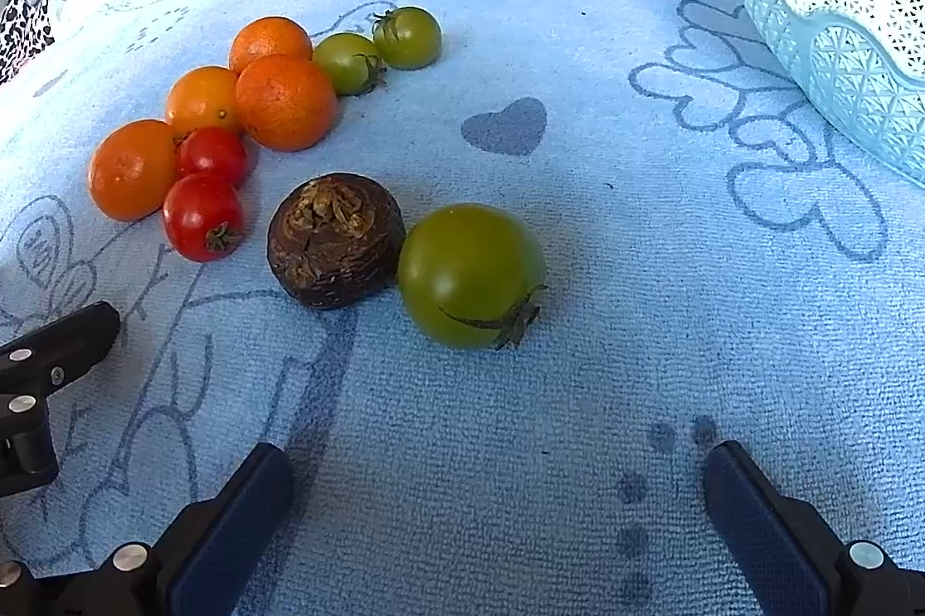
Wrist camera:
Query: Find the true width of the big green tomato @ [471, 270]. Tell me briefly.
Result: The breadth of the big green tomato @ [471, 270] is about 3.4 centimeters.
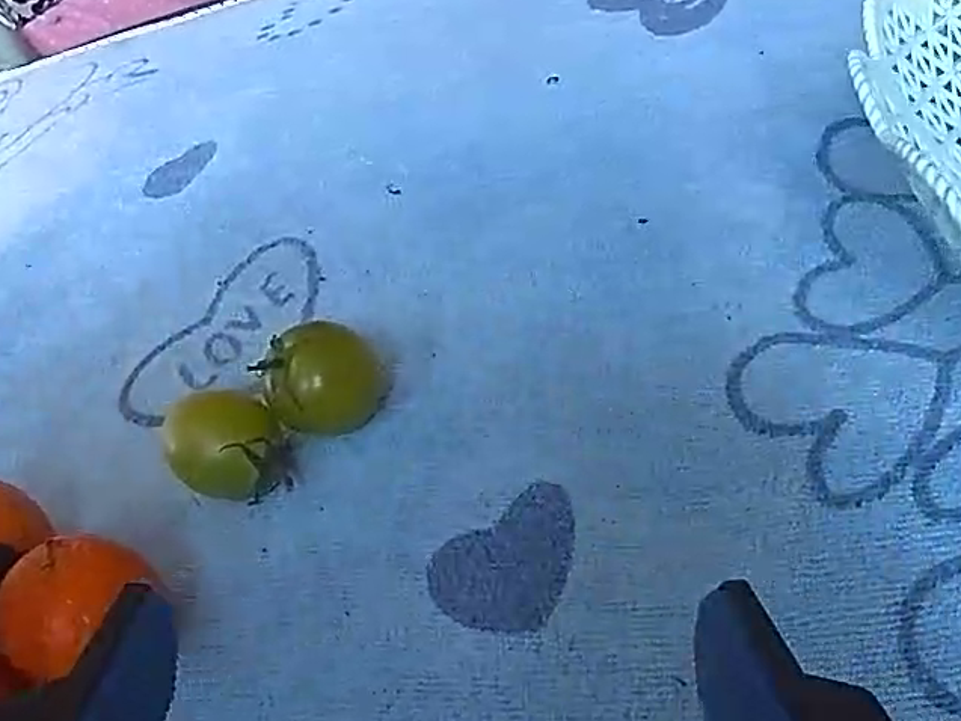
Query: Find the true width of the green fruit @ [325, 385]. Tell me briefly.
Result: The breadth of the green fruit @ [325, 385] is about 2.8 centimeters.
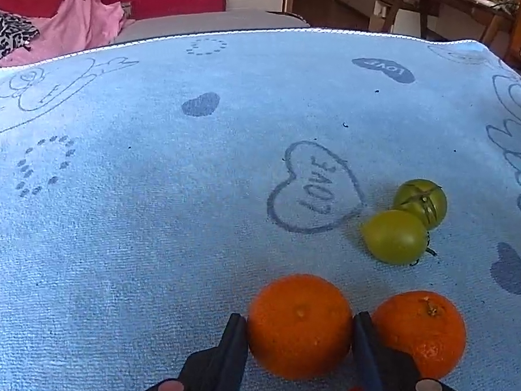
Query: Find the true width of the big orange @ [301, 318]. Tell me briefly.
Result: The breadth of the big orange @ [301, 318] is about 3.6 centimeters.
